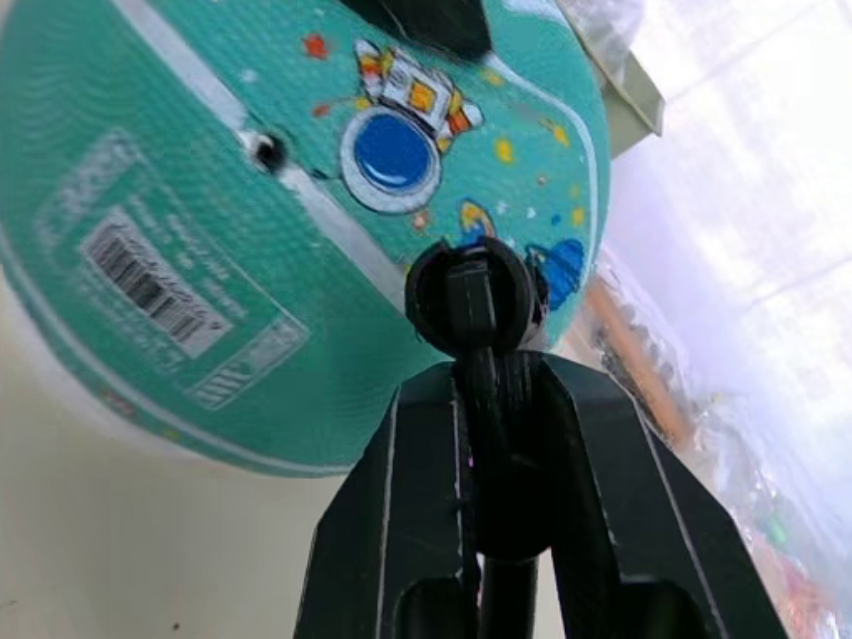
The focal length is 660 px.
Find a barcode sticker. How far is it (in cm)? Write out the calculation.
Location: (117, 248)
Opposite edges: (97, 227), (209, 345)
Size in pixels = √((209 − 97)² + (345 − 227)²) = 163 px
Actual size ≈ 3.1 cm
Distance from the camera = focal length × actual size / size in pixels = 660 × 3.1 / 163 = 12.6 cm
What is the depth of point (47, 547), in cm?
17.0
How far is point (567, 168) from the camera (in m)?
0.15
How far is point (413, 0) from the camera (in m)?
0.13
